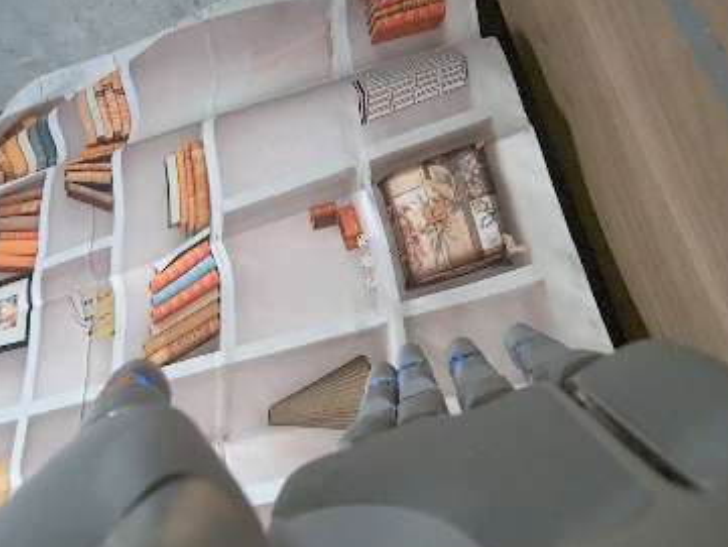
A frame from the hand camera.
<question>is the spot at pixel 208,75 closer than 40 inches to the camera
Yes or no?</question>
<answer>Yes</answer>
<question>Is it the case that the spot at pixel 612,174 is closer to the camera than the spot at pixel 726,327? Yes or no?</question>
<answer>No</answer>
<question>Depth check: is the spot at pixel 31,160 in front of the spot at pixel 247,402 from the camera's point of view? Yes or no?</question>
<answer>No</answer>
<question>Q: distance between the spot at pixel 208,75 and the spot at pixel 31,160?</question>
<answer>Around 13.2 inches</answer>
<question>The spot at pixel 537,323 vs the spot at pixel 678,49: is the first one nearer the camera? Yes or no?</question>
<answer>No</answer>
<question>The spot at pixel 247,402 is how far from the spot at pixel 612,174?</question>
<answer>Around 16.4 inches</answer>
